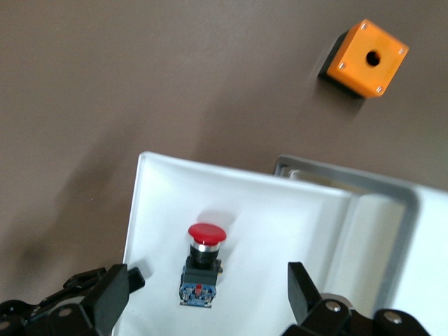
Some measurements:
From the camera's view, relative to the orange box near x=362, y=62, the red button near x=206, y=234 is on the left.
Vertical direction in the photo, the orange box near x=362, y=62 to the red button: down.
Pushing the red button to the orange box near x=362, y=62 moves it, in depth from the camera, farther
